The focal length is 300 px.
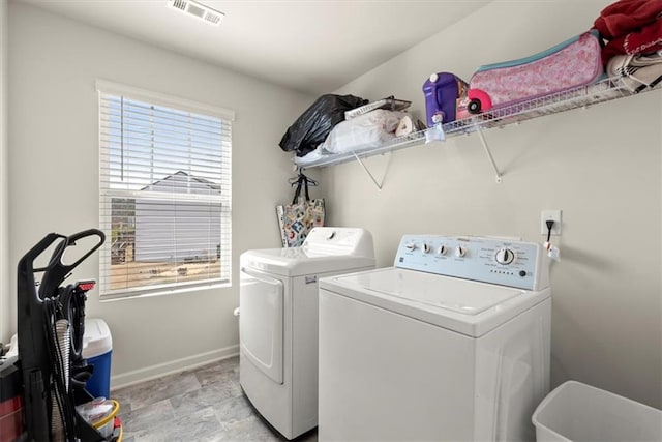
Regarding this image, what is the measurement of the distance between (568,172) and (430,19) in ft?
4.02

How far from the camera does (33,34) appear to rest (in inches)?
70.3

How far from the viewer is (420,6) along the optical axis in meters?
1.74

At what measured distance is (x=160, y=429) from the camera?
1.67 m

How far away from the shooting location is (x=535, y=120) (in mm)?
1515

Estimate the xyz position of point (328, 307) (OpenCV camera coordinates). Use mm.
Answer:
(-11, 366, 1246)

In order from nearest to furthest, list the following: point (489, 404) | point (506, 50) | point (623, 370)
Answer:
point (489, 404), point (623, 370), point (506, 50)

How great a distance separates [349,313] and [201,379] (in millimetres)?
1670

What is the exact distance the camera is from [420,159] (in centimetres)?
206

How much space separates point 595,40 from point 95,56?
272cm

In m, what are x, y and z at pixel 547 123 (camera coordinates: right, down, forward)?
(1.08, -0.49, 1.48)

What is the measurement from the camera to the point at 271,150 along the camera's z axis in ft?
8.98

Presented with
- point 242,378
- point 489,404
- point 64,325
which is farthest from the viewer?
point 242,378

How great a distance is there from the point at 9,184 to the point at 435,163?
259 cm

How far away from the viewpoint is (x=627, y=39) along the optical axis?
1028 millimetres

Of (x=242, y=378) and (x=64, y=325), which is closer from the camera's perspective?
(x=64, y=325)

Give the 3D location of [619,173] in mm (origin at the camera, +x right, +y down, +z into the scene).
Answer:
(1241, -205, 1273)

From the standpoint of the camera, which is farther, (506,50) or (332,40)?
(332,40)

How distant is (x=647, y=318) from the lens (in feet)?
4.00

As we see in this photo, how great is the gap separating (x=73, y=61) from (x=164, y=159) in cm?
77

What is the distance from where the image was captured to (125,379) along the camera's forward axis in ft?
6.81

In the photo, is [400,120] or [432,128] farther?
[400,120]

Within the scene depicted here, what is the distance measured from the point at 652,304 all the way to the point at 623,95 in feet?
2.84
